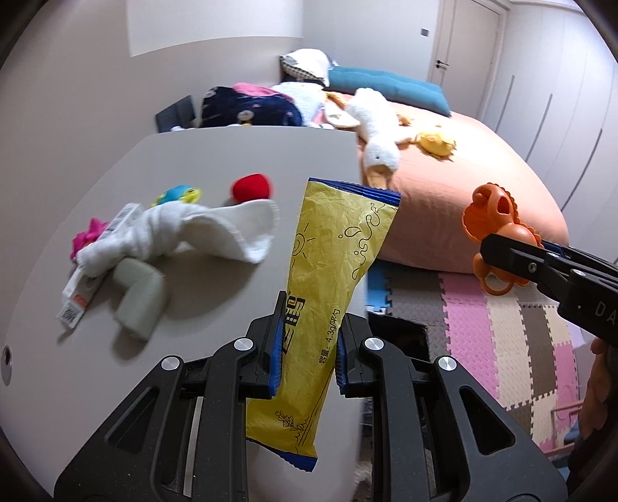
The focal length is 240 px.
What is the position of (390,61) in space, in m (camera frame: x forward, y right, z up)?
(2.075, 0.943, 2.194)

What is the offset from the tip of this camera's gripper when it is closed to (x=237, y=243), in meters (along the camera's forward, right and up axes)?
(0.041, -0.054, 0.037)

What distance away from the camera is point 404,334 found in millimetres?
752

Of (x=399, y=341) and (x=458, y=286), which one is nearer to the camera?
(x=399, y=341)

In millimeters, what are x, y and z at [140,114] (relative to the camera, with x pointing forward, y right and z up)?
(389, -403, 311)

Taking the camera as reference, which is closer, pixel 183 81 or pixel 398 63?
pixel 183 81

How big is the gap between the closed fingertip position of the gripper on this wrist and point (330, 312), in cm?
4.6

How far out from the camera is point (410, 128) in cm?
112.8

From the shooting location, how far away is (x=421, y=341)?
2.275 feet

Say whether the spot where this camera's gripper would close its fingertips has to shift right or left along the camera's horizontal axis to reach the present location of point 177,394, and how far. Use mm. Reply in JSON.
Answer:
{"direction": "left", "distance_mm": 39}

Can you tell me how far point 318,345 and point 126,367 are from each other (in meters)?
0.179

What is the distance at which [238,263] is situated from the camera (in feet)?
0.700

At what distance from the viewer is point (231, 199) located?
27.3 cm

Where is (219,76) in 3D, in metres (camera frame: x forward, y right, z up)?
(0.686, -0.345, 0.647)

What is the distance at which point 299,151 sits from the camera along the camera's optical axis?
1.167 ft

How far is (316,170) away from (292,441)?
0.310m

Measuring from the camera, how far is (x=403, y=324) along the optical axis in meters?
0.726

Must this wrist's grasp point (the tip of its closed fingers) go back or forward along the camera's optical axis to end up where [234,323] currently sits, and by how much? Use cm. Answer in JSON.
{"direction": "forward", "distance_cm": 4.6}

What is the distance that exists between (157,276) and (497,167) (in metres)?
1.565

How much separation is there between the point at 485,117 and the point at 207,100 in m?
3.456

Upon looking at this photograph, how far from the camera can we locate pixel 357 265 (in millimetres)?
93

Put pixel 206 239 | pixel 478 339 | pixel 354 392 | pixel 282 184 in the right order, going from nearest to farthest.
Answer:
pixel 354 392 → pixel 206 239 → pixel 282 184 → pixel 478 339

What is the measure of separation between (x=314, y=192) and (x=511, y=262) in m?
0.113

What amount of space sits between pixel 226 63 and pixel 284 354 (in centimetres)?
104.3

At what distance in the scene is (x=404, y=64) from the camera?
207.2cm

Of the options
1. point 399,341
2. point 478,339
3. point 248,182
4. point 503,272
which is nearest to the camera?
point 503,272
